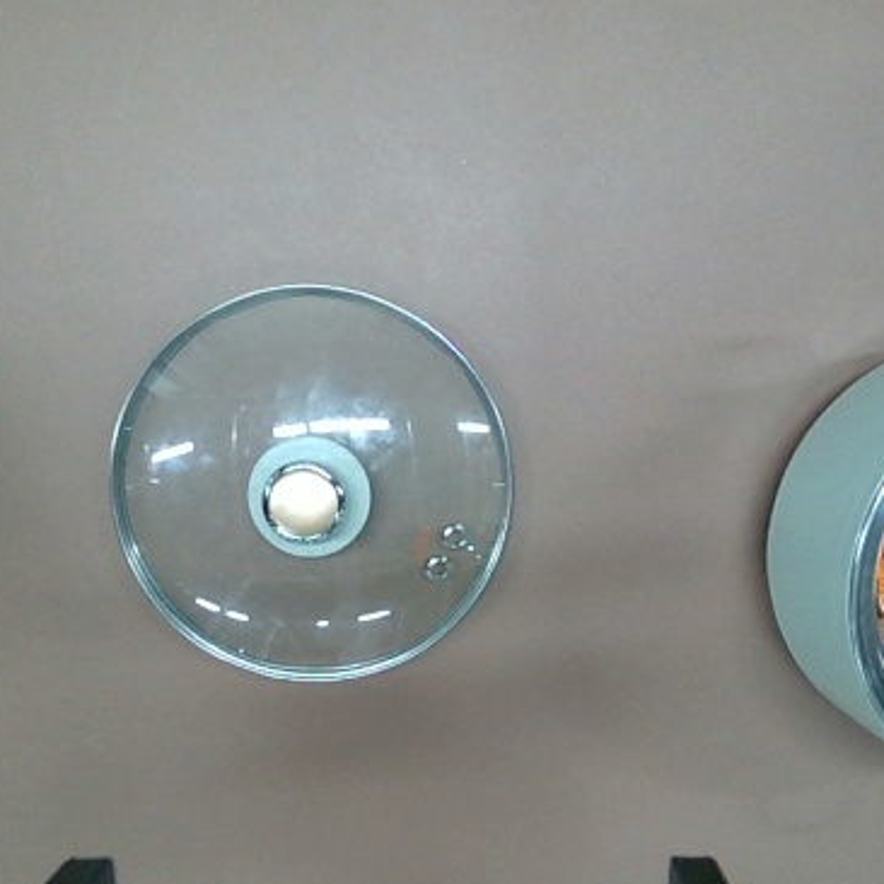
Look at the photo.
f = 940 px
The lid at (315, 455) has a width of 23.9 cm.
